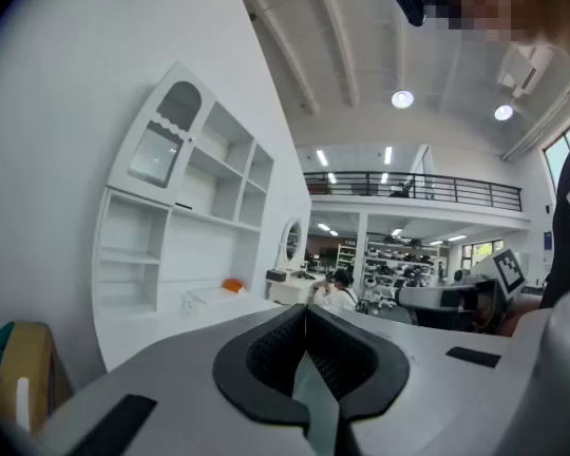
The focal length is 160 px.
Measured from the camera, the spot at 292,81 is 10.7 feet away.
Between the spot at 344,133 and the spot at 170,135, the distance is 15.4 feet.
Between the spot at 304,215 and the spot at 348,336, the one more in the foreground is the spot at 348,336.
